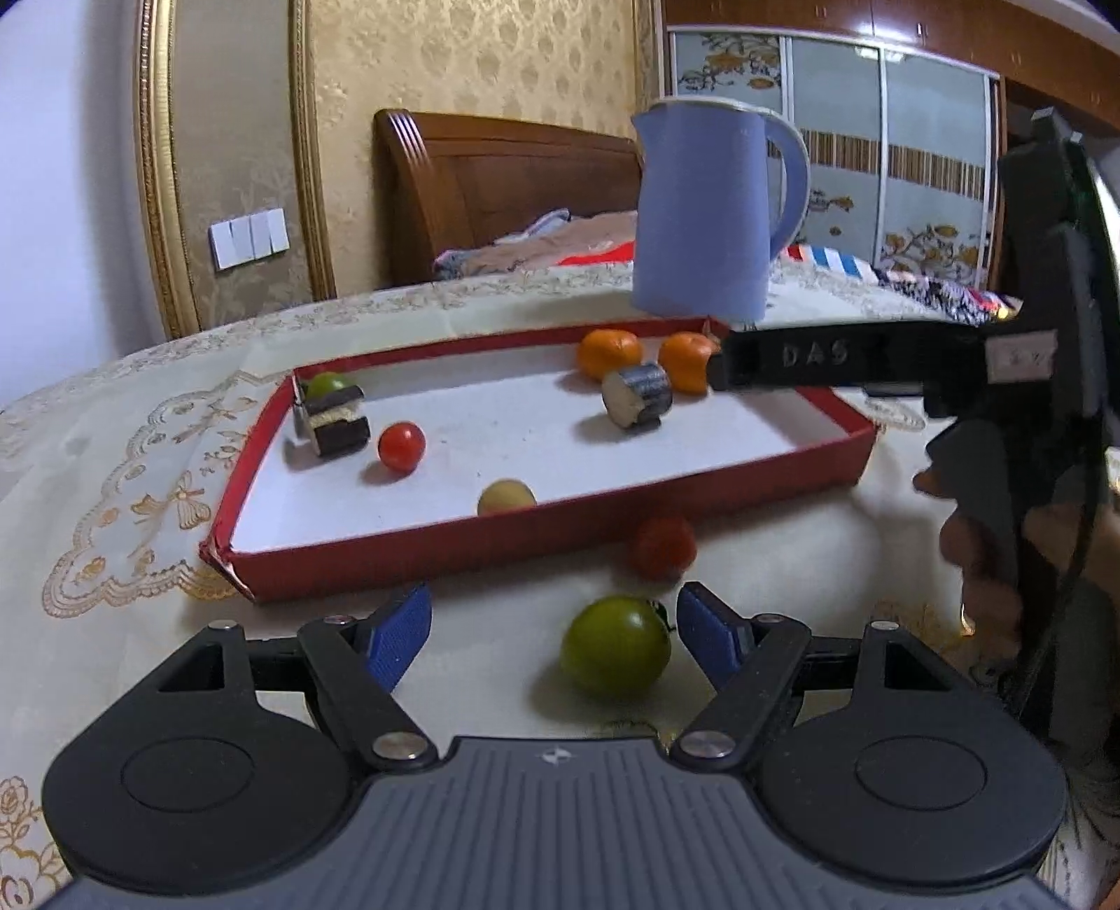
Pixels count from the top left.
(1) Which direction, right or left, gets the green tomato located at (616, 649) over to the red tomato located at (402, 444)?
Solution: left
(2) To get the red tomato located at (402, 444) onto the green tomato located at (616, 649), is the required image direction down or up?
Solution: down
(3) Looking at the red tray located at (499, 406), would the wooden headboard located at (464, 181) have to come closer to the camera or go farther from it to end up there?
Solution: closer
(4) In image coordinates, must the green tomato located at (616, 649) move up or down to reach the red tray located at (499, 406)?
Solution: up
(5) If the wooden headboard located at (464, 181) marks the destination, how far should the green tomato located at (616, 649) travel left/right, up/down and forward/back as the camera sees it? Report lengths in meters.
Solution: left: 0.264; up: 0.834; forward: 1.126
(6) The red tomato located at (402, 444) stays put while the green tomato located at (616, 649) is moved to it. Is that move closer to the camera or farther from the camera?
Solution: farther
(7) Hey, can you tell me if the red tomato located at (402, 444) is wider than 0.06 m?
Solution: no
